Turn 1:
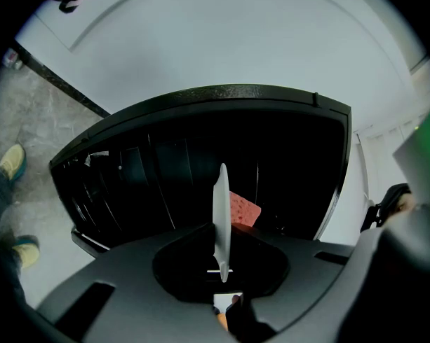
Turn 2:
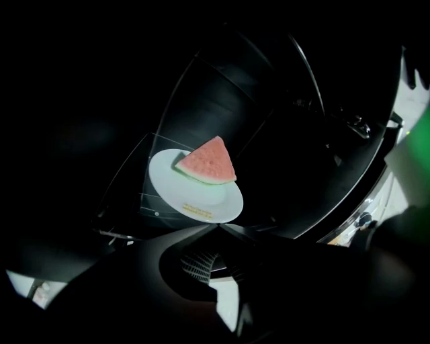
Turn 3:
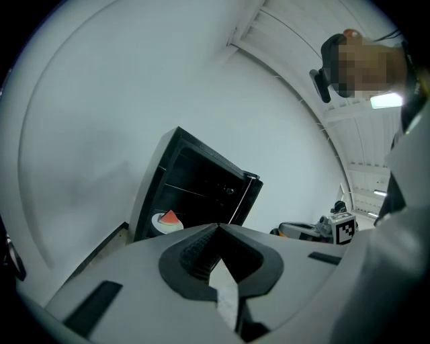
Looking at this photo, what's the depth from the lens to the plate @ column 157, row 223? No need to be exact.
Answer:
375 millimetres
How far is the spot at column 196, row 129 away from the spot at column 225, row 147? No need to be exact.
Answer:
339 millimetres
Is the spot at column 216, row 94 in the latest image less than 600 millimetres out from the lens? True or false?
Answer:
False
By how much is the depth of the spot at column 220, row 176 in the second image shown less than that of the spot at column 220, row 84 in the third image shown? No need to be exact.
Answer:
783 millimetres
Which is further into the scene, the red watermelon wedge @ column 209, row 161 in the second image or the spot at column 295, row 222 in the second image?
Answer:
The spot at column 295, row 222 in the second image
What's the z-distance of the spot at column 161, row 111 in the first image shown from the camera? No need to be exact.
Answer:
110 millimetres
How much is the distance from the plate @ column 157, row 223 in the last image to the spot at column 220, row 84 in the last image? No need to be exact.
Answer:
1367 millimetres
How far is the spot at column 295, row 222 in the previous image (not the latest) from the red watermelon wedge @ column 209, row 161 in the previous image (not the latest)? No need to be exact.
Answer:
237 millimetres
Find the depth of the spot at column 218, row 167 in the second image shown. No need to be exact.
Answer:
148 millimetres
